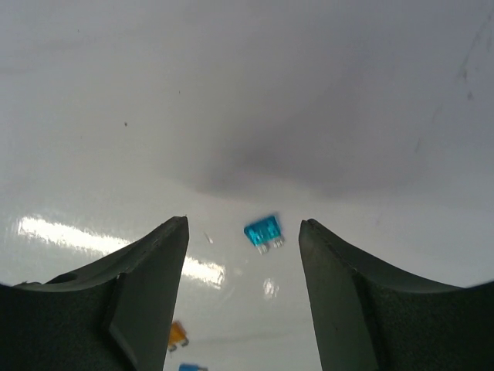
width of the blue blade fuse seen at (x=263, y=232)?

Looks like 1.9 cm.

For this image, determine the depth of the blue blade fuse seen at (x=263, y=232).

That's 17.5 cm.

